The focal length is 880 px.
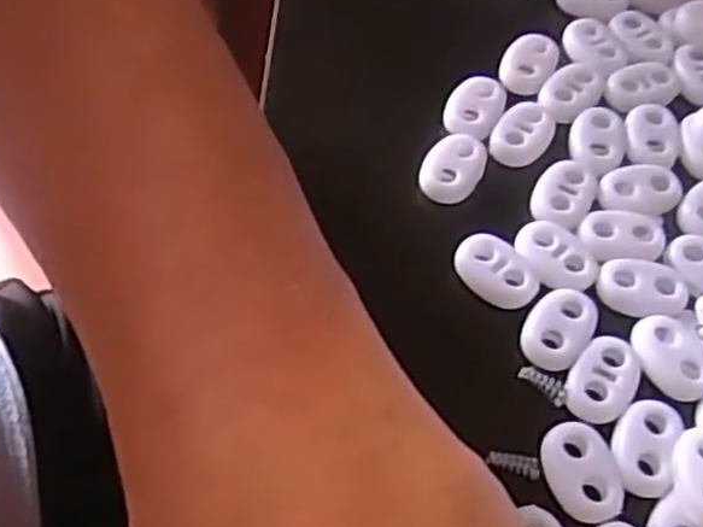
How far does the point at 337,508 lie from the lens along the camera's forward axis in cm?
12.3

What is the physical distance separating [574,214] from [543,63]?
54 millimetres

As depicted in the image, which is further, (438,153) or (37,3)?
(438,153)

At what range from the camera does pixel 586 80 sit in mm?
255

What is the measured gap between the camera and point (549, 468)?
19.4cm

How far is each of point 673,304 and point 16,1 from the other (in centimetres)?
16.5

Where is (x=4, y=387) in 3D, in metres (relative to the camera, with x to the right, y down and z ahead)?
(-0.130, 0.047, 0.331)

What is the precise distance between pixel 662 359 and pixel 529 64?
0.327 ft

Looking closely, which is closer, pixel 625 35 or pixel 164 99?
pixel 164 99

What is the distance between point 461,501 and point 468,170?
12.1 centimetres

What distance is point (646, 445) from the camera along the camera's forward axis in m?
0.196

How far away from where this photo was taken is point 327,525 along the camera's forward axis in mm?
122

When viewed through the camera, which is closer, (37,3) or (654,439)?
(37,3)

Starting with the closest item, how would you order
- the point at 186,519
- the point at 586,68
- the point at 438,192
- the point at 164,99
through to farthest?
the point at 186,519
the point at 164,99
the point at 438,192
the point at 586,68

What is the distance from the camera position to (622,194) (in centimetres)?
23.4

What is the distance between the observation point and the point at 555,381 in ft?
0.676

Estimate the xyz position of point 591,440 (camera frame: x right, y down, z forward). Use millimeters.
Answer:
(53, 39, 194)

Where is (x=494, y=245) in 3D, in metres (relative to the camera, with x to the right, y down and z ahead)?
(0.036, -0.005, 0.221)

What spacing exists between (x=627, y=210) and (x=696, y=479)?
0.075 meters

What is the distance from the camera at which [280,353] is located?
13.8 centimetres

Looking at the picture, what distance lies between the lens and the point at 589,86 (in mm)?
254

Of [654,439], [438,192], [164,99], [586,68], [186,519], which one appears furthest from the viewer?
[586,68]

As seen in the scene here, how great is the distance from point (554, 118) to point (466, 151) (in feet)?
0.100
